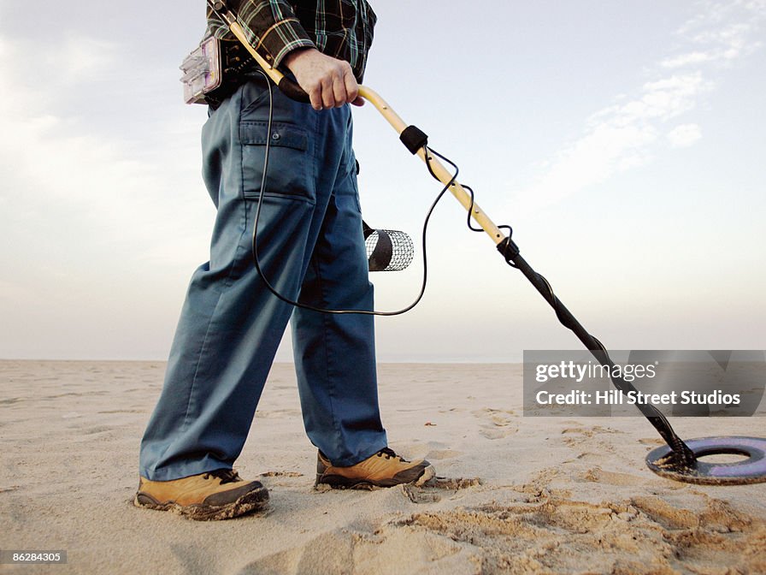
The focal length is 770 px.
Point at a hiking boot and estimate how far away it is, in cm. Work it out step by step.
Location: (204, 495)
Edges: (134, 499), (267, 495)
Size in pixels = √((267 − 134)² + (499 − 495)²) = 133 px
True size ≈ 28.0 cm
Depth = focal length × true size / size in pixels = 770 × 28.0 / 133 = 162.1 cm
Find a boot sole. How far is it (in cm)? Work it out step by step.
Location: (208, 510)
Edges: (136, 505), (265, 505)
Size in pixels = 265 − 136 = 129 px
True size ≈ 27.1 cm
Depth = focal length × true size / size in pixels = 770 × 27.1 / 129 = 161.8 cm
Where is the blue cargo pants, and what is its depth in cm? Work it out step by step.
Location: (256, 315)
Edges: (231, 465), (297, 104)
Size in pixels = √((297 − 231)² + (465 − 104)²) = 367 px
True size ≈ 82.1 cm
Depth = focal length × true size / size in pixels = 770 × 82.1 / 367 = 172.3 cm
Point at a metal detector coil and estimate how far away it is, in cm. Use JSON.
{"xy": [733, 471], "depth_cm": 161.7}
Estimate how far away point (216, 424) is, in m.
1.663
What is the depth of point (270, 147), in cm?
170.4
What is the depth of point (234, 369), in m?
1.689
